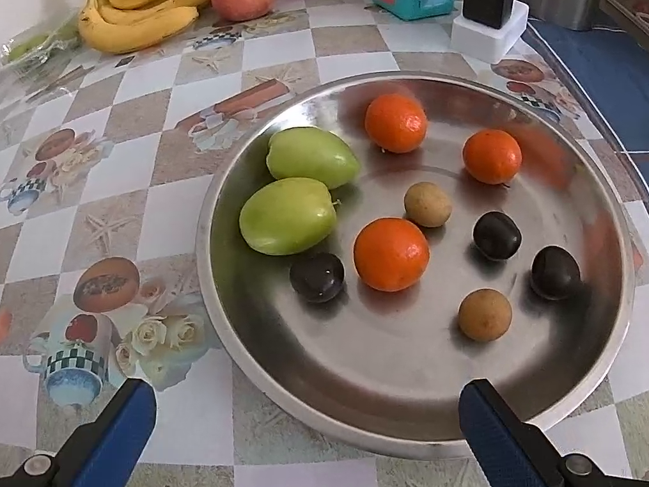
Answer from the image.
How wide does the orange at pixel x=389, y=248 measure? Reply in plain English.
About 0.036 m, judging by the image.
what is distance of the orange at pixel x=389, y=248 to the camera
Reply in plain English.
Looks like 0.175 m.
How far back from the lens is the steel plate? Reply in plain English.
0.182 m.
